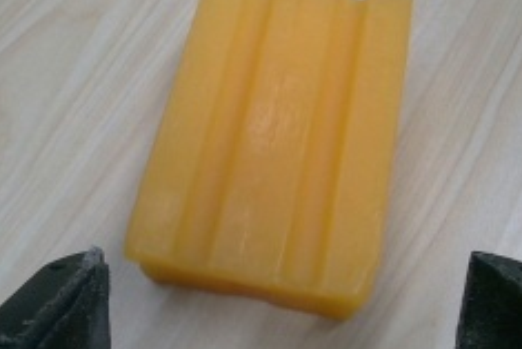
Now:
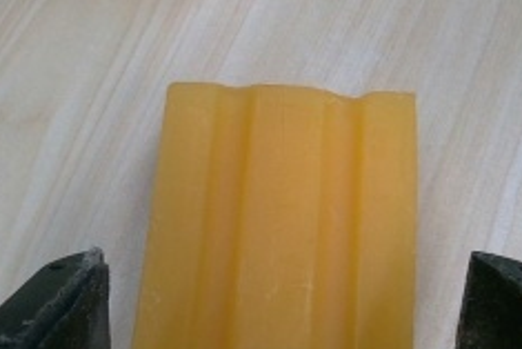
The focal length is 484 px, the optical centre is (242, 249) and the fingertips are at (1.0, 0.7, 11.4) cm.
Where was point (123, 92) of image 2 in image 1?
[167, 0]
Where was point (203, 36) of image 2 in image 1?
out of view
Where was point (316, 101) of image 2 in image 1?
out of view
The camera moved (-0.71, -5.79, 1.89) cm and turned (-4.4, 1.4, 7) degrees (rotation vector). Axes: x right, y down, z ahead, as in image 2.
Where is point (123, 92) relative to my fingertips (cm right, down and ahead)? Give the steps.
Same point in image 1: (167, 0)
Lens distortion: small
Without the rotation = (167, 0) rotated by (4.4, -1.4, -7) degrees = (118, -38)
Parallax in y = -38 − 92 = -130 px
Pixels from centre = -38 − 249 = -287 px
Depth = (focal length × move down − pixels from centre × move ahead) ÷ parallax = (484 × (-5.79) − (-287) × 1.89) ÷ (-130) = (-2802.36 − (-542.43)) ÷ (-130) = -2259.93 ÷ (-130) = 17.4 cm
Right of the camera = (x − centre x) × depth ÷ focal length = (123 − 242) × 17.4 ÷ 484 = -4.3 cm
Down from the camera = (y − centre y) × depth ÷ focal length = (92 − 249) × 17.4 ÷ 484 = -5.6 cm
From the fingertips = (right, down, depth) − fingertips = (-4.3, -5.6, 17.4) − (1.0, 0.7, 11.4) = (-5.3, -6.3, 6.0) cm
Is that point where the fingertips would close? no
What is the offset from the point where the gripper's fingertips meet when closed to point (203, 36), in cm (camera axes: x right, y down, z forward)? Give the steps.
Same point in image 1: out of view, so can't triangulate
Depth ≈ 17.6 cm
Right of the camera = (x − centre x) × depth ÷ focal length = (203 − 242) × 17.6 ÷ 484 = -1.4 cm
Down from the camera = (y − centre y) × depth ÷ focal length = (36 − 249) × 17.6 ÷ 484 = -7.7 cm
From the fingertips = (right, down, depth) − fingertips = (-1.4, -7.7, 17.6) − (1.0, 0.7, 11.4) = (-2.4, -8.4, 6.2) cm
Is that point where the fingertips would close? no
